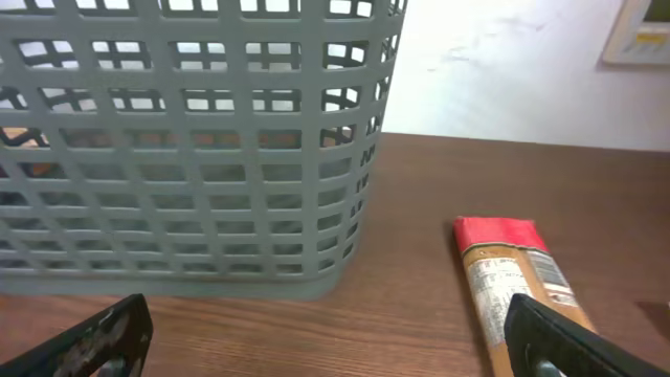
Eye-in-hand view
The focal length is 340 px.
In the gripper's forward direction, the gap from the tips to the basket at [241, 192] measures 12cm.
The arm's lateral step to align the jaws with the basket is 6cm to the left.
